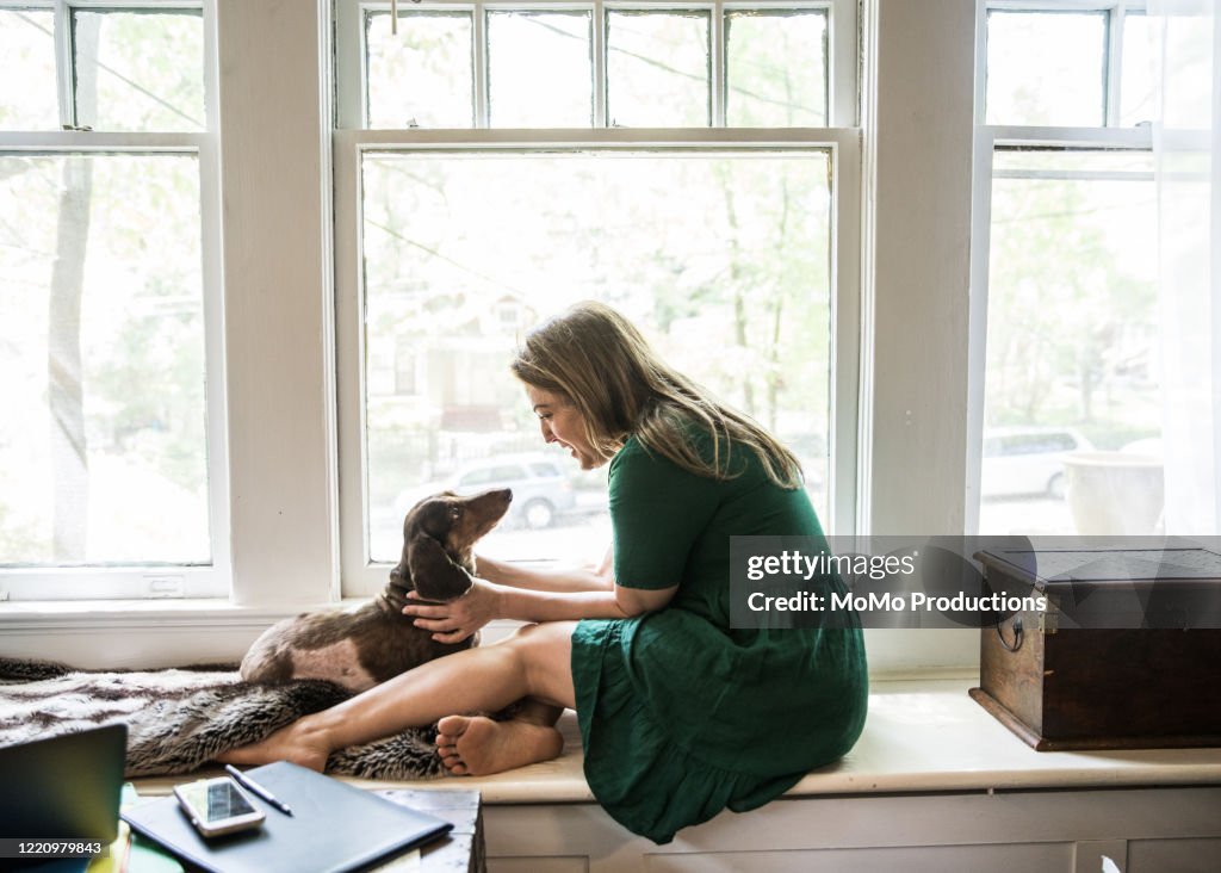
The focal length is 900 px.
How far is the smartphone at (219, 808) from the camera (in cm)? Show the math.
Edge pixels: (182, 811), (263, 811)
Actual size across the line of sight ~ 11.0 cm
Apparent size = 263 - 182 = 81 px
Depth = focal length * actual size / apparent size = 900 * 11.0 / 81 = 122.2 cm
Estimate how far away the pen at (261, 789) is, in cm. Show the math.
Edge pixels: (225, 766), (292, 816)
Actual size across the line of sight ~ 11.9 cm
Apparent size = sqrt((292 - 225)**2 + (816 - 766)**2) = 84 px
Depth = focal length * actual size / apparent size = 900 * 11.9 / 84 = 127.5 cm
